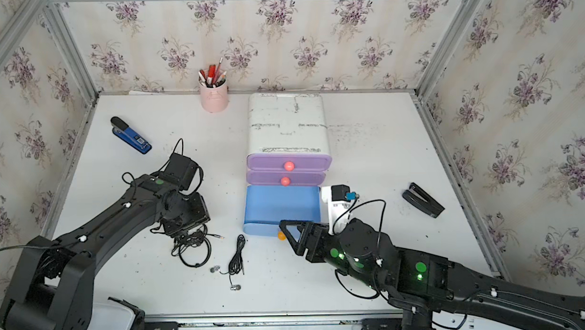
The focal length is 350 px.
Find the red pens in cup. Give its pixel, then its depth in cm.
(211, 79), 113.5 cm
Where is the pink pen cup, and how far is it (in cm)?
(215, 100), 113.6 cm
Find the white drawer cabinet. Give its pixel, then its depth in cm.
(278, 122), 85.0 cm
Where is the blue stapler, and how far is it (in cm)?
(121, 129), 107.2 cm
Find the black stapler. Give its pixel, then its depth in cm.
(415, 195), 95.3 cm
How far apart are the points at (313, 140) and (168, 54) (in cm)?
59.2
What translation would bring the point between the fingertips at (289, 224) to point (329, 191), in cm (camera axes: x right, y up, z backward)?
6.9, 7.7, 5.7
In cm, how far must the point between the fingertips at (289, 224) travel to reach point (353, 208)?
14.7
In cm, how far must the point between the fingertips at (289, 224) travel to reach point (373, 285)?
20.3
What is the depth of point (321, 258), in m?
0.632
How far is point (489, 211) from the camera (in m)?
0.957
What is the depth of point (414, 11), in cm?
104.7
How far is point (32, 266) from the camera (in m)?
0.432
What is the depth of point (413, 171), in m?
1.034
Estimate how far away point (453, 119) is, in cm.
111.7
